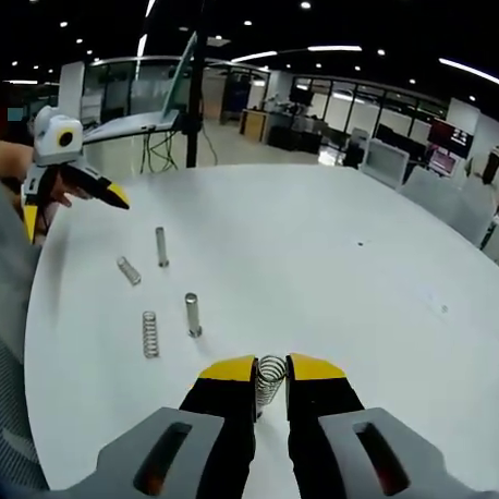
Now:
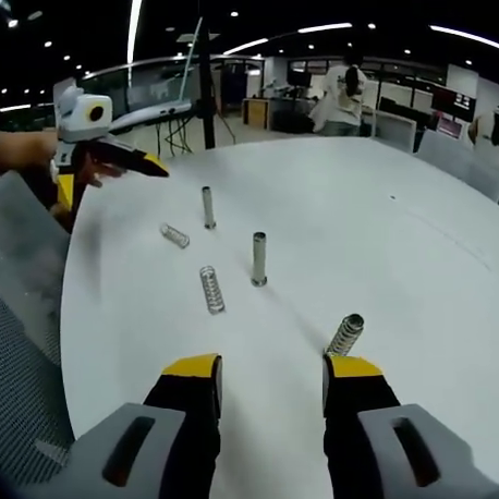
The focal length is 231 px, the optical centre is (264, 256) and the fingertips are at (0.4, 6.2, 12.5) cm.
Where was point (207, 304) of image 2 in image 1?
[144, 347]
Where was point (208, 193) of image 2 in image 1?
[162, 233]
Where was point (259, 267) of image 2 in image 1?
[193, 322]
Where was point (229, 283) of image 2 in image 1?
[167, 330]
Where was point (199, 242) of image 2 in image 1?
[149, 282]
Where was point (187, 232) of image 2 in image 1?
[140, 270]
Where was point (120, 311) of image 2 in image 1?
[72, 339]
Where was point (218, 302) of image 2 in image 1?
[154, 347]
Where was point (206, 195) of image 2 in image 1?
[160, 235]
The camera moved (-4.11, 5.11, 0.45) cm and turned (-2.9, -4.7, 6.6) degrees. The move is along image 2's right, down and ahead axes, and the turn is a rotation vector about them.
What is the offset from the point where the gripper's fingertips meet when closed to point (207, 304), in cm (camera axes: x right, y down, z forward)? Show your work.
Same point in image 1: (144, 347)
Lens distortion: too large to triangulate
Estimated depth ≈ 20.8 cm
Right of the camera ≈ -5.4 cm
Down from the camera ≈ 4.5 cm
From the fingertips = (right, down, depth) - fingertips = (-5.4, 4.5, 20.8) - (0.4, 6.2, 12.5) = (-5.8, -1.7, 8.3) cm
Between the fingers? no
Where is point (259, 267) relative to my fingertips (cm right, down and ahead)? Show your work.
Same point in image 1: (193, 322)
Lens distortion: too large to triangulate
Estimated depth ≈ 21.5 cm
Right of the camera = (x - centre x) * depth / focal length = (259 - 264) * 21.5 / 231 = -0.5 cm
Down from the camera = (y - centre y) * depth / focal length = (267 - 256) * 21.5 / 231 = 1.0 cm
From the fingertips = (right, down, depth) - fingertips = (-0.5, 1.0, 21.5) - (0.4, 6.2, 12.5) = (-0.9, -5.2, 9.0) cm
Between the fingers? no
